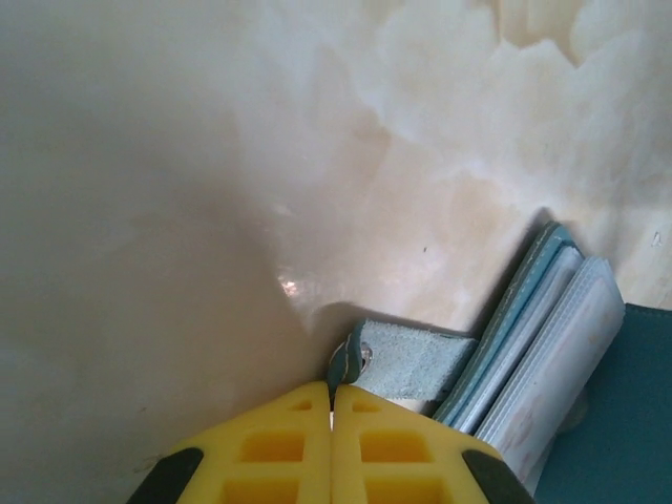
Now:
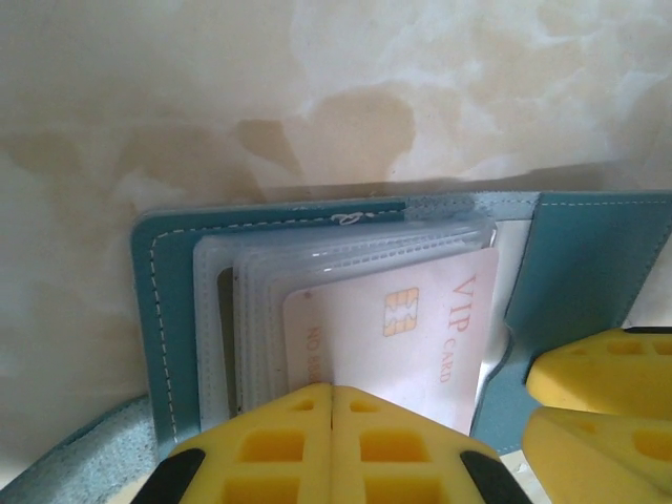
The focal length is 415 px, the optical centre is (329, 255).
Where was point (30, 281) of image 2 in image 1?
[320, 41]
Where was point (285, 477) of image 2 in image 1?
on the gripper
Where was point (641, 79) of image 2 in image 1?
out of view
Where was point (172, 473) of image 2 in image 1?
on the gripper
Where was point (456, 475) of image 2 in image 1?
on the gripper
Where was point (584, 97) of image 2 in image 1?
out of view
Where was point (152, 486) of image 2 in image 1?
on the gripper
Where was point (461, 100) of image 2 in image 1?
out of view
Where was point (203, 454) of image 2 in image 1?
on the gripper
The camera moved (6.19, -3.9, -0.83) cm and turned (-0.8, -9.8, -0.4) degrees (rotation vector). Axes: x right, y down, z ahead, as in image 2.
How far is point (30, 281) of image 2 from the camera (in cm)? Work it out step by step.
Same point in image 1: (320, 41)
Lens distortion: small
Corrected for the turn = (320, 41) rotated by (0.8, 9.8, 0.4) degrees = (393, 31)
Shift in x = 393 - 30 = 363 px
Pixels from centre = 393 - 329 = 64 px
Depth = (focal length * move right - pixels from centre * move ahead) / shift = (415 * 6.19 - 64 * (-0.83)) / 363 = (2568.85 - (-53.12)) / 363 = 2621.97 / 363 = 7.2 cm
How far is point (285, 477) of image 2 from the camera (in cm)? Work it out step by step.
Same point in image 1: it moves with the camera, so can't triangulate
Estimated depth: about 5.9 cm
